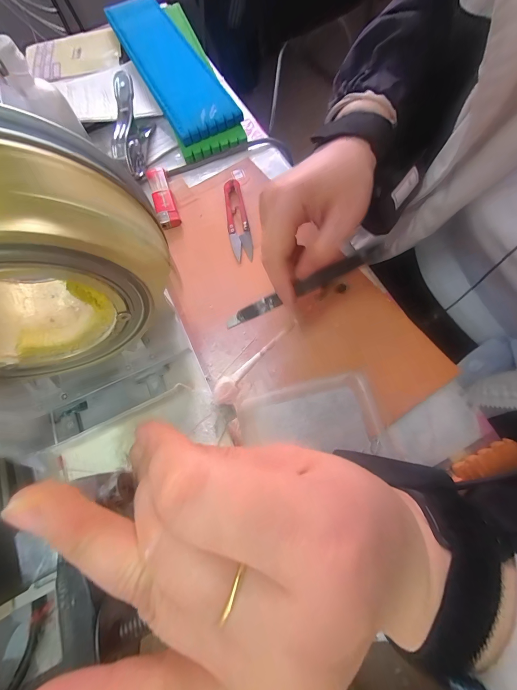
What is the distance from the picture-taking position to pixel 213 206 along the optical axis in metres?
0.319

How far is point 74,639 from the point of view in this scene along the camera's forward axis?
0.286ft

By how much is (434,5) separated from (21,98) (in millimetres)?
359

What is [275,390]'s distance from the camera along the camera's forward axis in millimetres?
243

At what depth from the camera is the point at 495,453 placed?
21.3 cm

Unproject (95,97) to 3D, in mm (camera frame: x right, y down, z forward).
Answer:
(-228, -345, 384)

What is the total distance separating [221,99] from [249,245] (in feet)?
0.673

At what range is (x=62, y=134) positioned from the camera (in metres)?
0.094

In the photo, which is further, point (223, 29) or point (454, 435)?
point (223, 29)

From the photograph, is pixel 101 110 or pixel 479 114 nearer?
pixel 479 114

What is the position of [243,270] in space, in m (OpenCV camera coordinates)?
(-0.016, -0.076, 0.288)

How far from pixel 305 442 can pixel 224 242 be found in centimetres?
21.4

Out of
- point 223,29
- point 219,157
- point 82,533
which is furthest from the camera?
point 223,29

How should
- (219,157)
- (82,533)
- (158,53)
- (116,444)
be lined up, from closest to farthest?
(82,533) → (116,444) → (219,157) → (158,53)

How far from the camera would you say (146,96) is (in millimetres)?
372

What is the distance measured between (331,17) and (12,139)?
1.417 m

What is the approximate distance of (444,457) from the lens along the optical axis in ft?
0.736

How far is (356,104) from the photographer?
0.741 ft

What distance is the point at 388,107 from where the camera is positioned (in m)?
0.223

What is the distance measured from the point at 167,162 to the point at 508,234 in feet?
1.173

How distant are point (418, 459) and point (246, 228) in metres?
0.264

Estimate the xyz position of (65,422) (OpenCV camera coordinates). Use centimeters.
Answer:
(-15.3, 6.2, 22.1)

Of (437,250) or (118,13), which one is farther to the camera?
(118,13)
